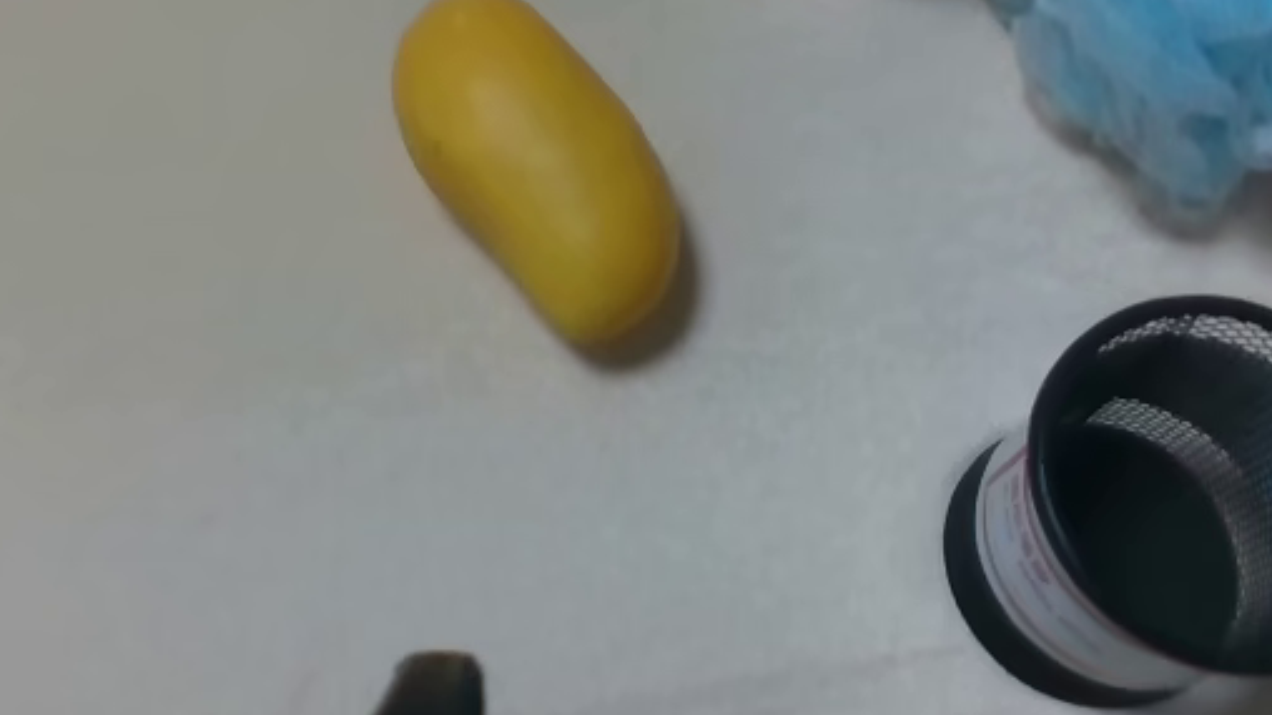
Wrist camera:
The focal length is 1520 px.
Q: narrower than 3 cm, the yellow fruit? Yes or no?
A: No
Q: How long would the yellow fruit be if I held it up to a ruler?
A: Approximately 10.8 cm
